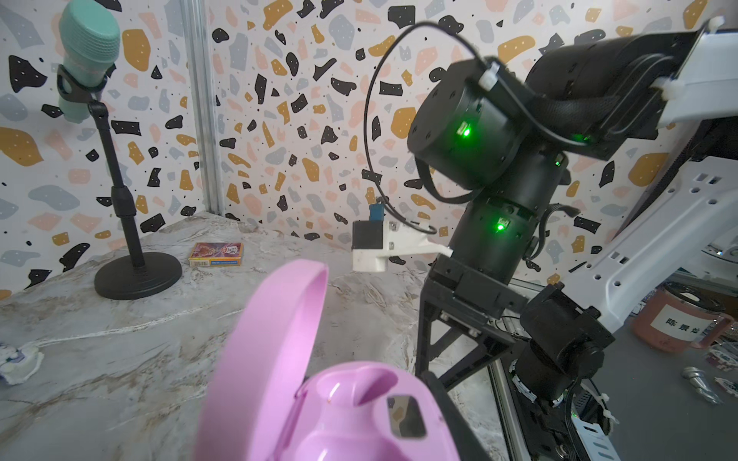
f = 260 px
Query: From the camera's point of view, is point (486,423) more than 5 cm away?
Options: No | Yes
Result: Yes
Query: From the camera's point of view, is point (490,172) more than 11 cm away?
Options: Yes | No
Result: Yes
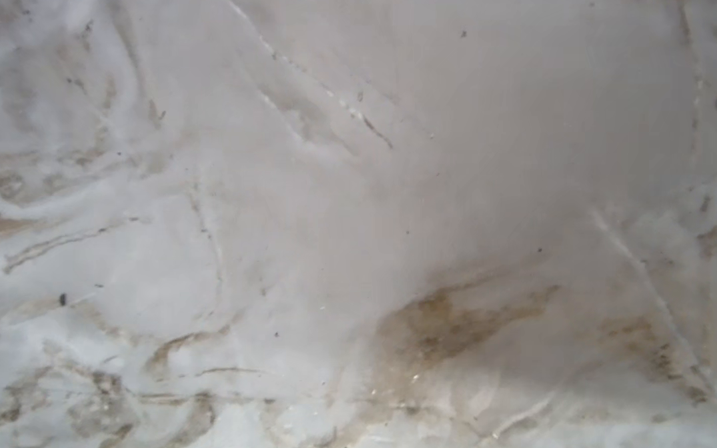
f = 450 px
Query: From the camera's point of view, is point (424,164) more than 10 cm away?
Options: Yes | No
Result: Yes
Query: From the camera's point of view, is point (681,381) more than 5 cm away?
Options: Yes | No
Result: Yes
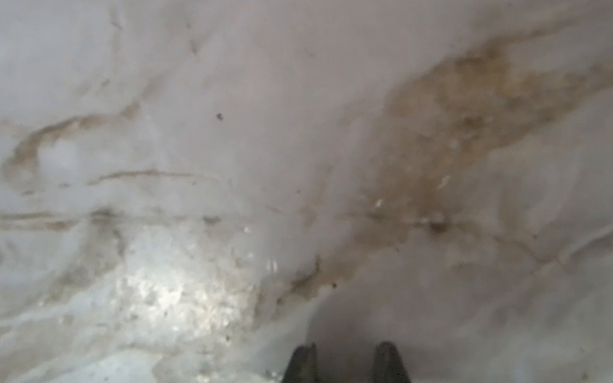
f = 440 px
Query: From the camera's point of view, is point (136,4) more than 6 cm away?
Options: No | Yes
Result: Yes
Query: From the camera's point of view, is point (330,251) more than 4 cm away?
Options: No | Yes
Result: Yes
